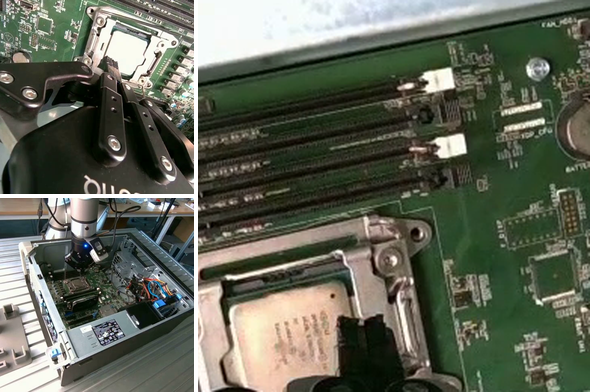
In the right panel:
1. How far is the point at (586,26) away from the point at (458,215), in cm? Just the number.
7.9
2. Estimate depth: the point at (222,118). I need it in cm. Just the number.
18.9
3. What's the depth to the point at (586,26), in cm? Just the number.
21.0
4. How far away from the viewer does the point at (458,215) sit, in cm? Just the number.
21.2
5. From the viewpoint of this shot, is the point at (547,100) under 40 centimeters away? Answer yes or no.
Yes
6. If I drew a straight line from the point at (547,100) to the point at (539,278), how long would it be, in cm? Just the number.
6.3
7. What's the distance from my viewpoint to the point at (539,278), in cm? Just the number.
22.2
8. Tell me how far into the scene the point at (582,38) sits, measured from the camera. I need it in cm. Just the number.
21.4
